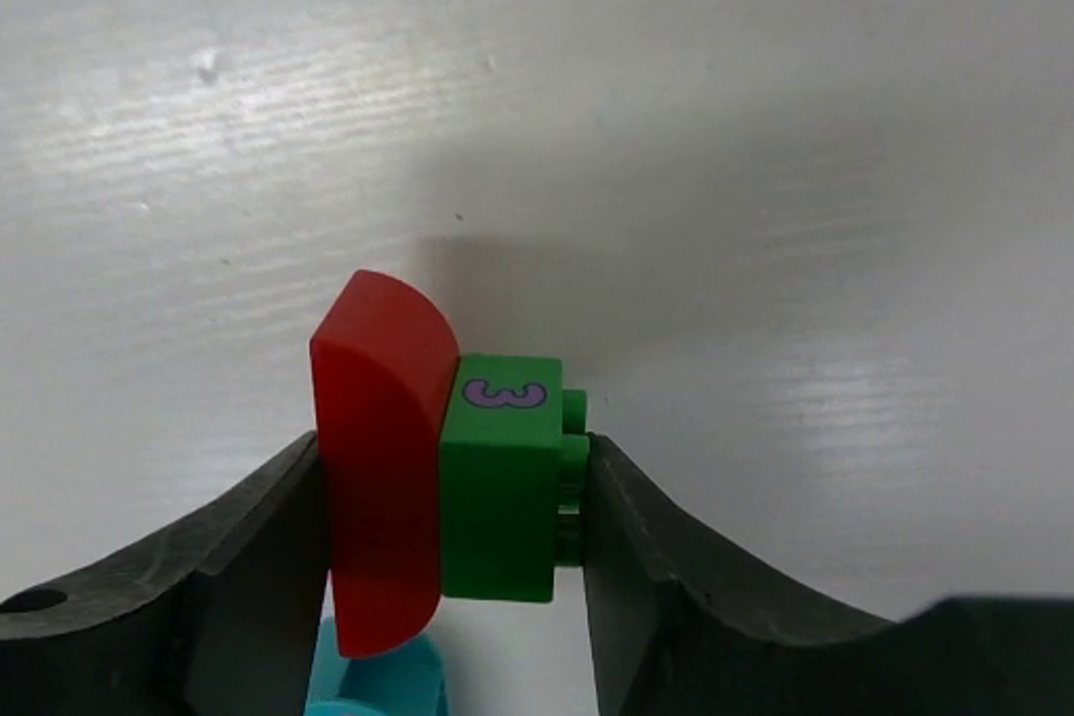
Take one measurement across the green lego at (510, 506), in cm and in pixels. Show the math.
True size ~ 4.3 cm
Opposite edges: (505, 601), (519, 357)
Apparent size = sqrt((519 - 505)**2 + (601 - 357)**2) = 244 px
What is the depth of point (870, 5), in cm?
15.1
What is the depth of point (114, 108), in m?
0.167
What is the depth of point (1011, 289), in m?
0.166
